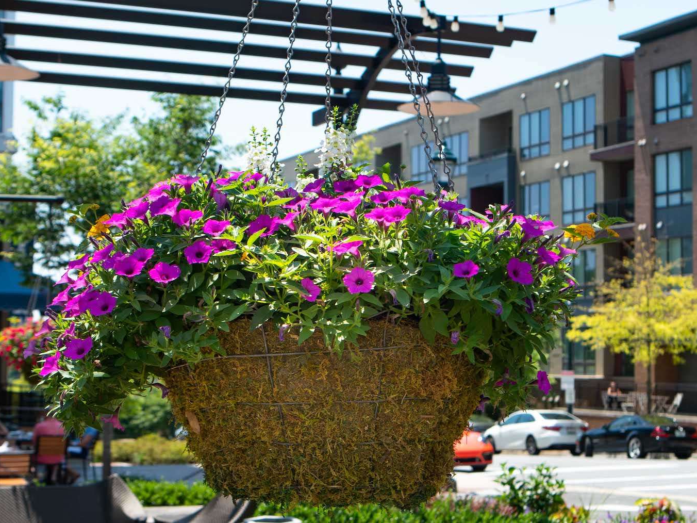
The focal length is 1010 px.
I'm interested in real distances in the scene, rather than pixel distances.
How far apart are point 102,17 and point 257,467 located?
5302 millimetres

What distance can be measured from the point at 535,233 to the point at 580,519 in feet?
20.5

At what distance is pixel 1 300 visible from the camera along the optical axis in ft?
77.1

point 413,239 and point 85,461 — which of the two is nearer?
point 413,239

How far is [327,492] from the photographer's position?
2.62 metres

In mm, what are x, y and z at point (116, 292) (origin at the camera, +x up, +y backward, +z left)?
(-77, -2523, 582)

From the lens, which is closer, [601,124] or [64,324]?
[64,324]

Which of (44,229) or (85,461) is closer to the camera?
(85,461)

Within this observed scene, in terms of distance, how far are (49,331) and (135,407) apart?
1978 cm

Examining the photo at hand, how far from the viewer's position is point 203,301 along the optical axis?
8.12 ft

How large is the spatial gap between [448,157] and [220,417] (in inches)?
506

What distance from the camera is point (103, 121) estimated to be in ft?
85.9

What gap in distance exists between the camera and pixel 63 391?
268cm

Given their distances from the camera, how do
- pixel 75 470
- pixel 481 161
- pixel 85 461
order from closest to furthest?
pixel 85 461 < pixel 75 470 < pixel 481 161

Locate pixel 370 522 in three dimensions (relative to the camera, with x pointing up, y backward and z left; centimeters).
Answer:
(-196, -758, -16)

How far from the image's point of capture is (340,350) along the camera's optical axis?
7.75ft

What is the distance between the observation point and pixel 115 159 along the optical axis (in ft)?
78.8

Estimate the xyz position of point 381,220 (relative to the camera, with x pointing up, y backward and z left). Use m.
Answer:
(0.10, -2.51, -0.08)

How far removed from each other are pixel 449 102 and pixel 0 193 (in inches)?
766

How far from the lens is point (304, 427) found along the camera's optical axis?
2.56 meters

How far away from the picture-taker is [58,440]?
1393cm

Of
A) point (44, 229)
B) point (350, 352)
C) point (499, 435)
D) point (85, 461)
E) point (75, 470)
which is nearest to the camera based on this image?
point (350, 352)

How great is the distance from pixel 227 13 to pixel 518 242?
186 inches
